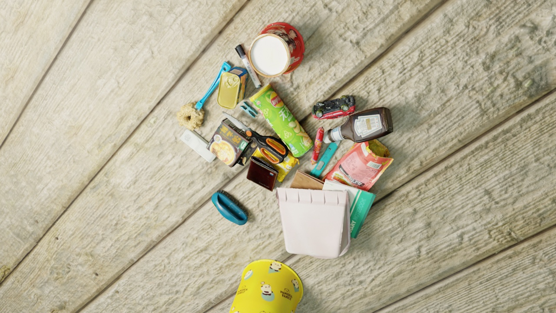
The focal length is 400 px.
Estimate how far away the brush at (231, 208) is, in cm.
129.9
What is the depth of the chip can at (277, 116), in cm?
112.3
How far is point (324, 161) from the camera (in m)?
1.165
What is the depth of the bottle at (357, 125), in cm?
107.0
